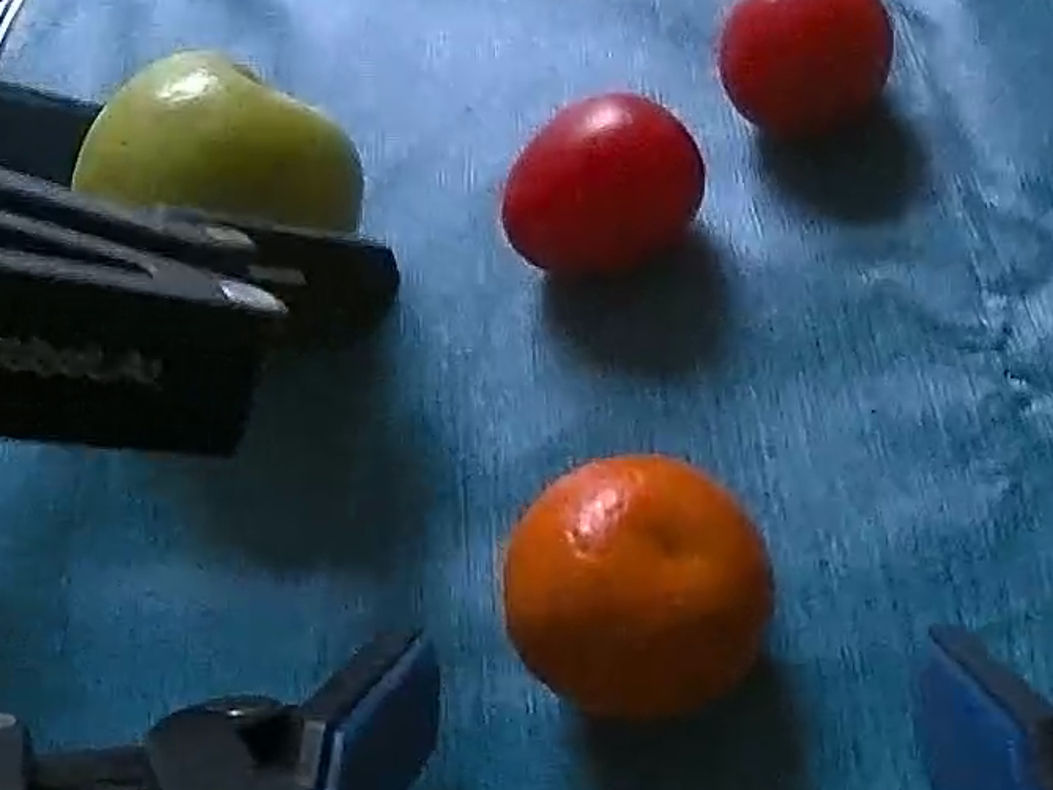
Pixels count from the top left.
Q: In a horizontally flipped copy of this photo, is the green apple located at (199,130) to the right or left of the small orange located at (637,579)?
[1] right
[2] left
A: [1] right
Q: To set a cup at the far left of the pair in the image, next to which object should it go, the green apple or the small orange located at (637,579)?
[1] the small orange
[2] the green apple
A: [2] the green apple
